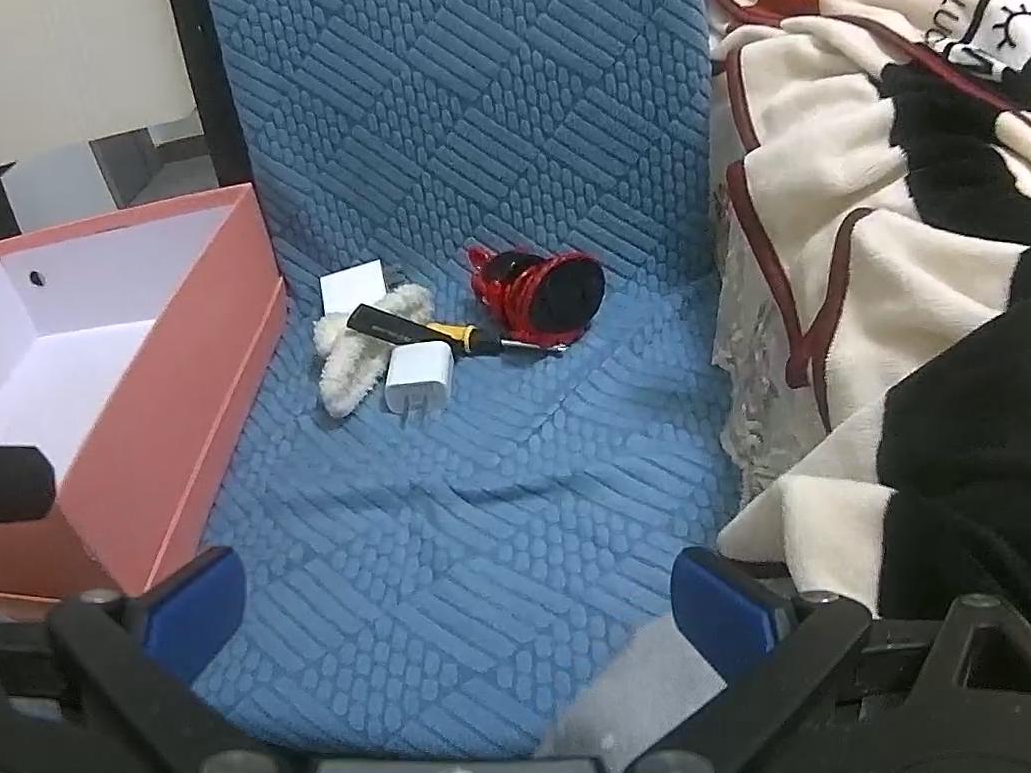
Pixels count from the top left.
**width check, the white charger block located at (422, 368) vs 4.2 inches: is it wider
Yes or no?**
No

**Quick one: the box located at (116, 341) or the white charger block located at (422, 368), which is farther out from the camera?**
The box

**What's the spatial distance between the box located at (116, 341) and the white charger block located at (422, 368)?**
13.5 inches

